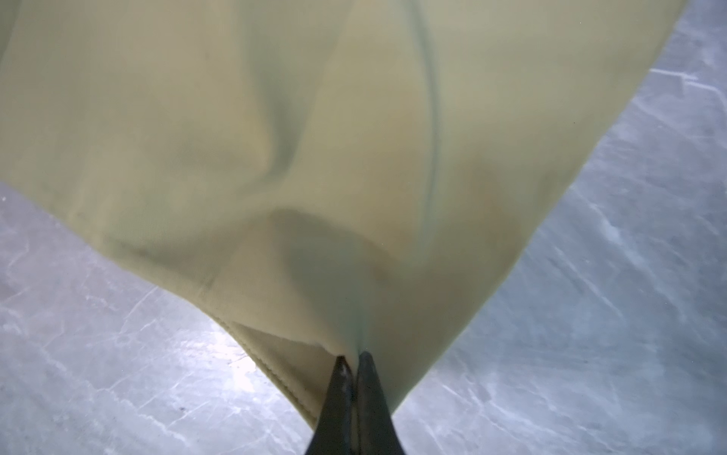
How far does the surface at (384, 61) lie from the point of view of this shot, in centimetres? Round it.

14 cm

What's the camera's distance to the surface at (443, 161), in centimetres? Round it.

14 cm

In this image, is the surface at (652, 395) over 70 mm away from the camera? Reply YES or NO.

YES

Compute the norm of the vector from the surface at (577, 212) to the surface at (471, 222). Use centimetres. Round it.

6 cm

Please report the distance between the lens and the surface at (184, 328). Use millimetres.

138 mm

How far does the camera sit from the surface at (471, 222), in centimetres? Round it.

14 cm

